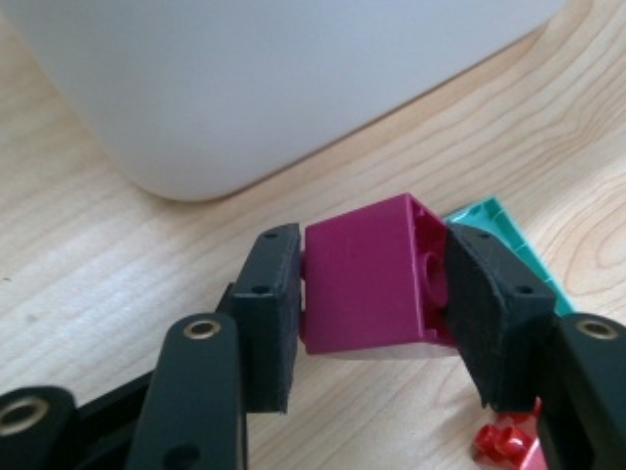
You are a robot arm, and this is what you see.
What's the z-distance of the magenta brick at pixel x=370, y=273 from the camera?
It's 9.5 cm away.

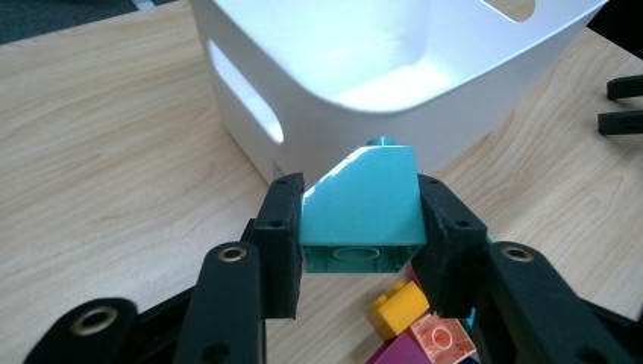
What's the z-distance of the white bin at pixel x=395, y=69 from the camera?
It's 36.4 cm away.

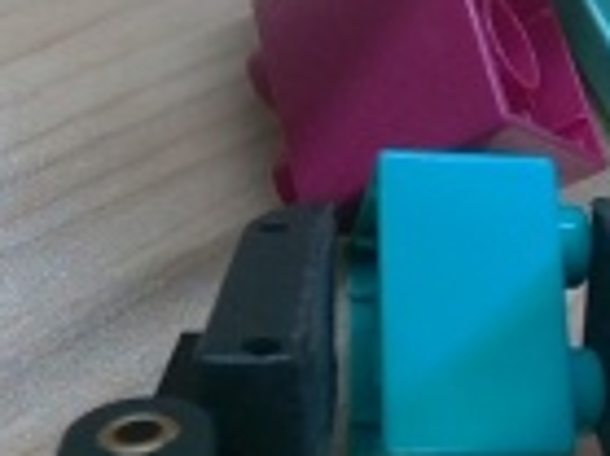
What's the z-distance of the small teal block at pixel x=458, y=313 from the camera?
It's 8.6 cm away.

